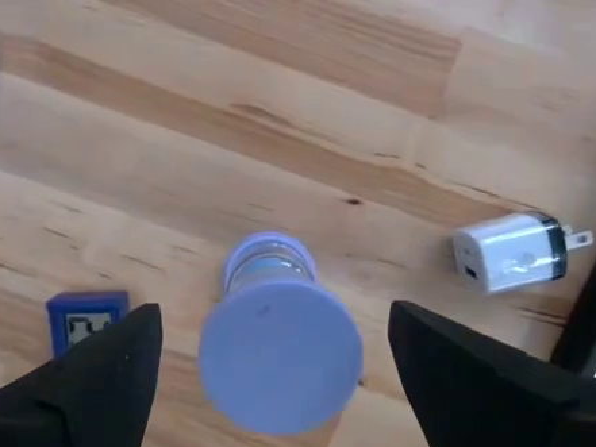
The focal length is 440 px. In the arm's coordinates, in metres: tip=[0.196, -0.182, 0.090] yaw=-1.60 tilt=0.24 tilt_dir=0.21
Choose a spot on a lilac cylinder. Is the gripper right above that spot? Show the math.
Lilac cylinder: pixel (280, 342)
Going straight down, the gripper lands at: (284, 317)
Offset right in the image ~ -0.001 m
Offset up in the image ~ -0.007 m
Image right, in the arm's axes = (cos(yaw), sin(yaw)) = (cos(-1.60), sin(-1.60)) = (-0.029, -1.000)
Image up, in the arm's axes = (-sin(yaw), cos(yaw)) = (1.000, -0.029)
Move = offset right * image right + offset up * image up = -0.001 * (-0.029, -1.000) + (-0.007) * (1.000, -0.029) = (-0.007, 0.001) m
New position = tip + move = (0.196, -0.182) + (-0.007, 0.001) = (0.189, -0.181) m
Distance to move = sqrt((-0.007)**2 + 0.001**2) = 0.007 m
Lined up (within 0.02 m)? 0.007 < 0.02, so yes
